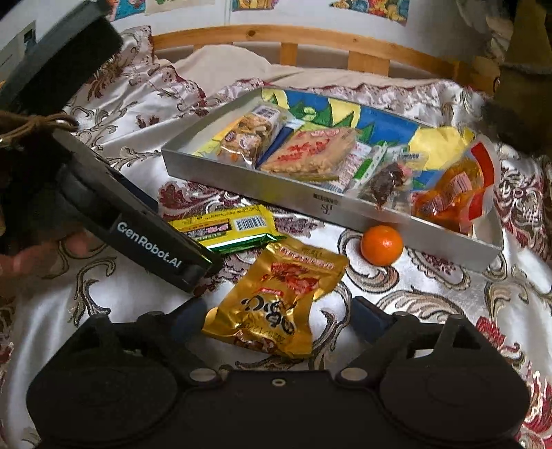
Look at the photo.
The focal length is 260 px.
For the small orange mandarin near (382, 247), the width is 3.3 cm.
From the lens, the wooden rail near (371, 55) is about 55.3 cm away.
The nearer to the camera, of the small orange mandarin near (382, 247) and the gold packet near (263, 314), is the gold packet.
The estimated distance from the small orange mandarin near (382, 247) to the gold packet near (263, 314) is 10.1 cm.
